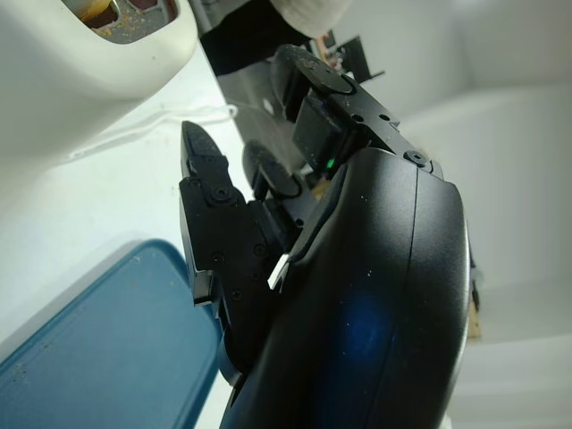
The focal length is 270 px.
Less than 0.18 metres between the lens and the toaster located at (98, 54)? Yes or no?
Yes
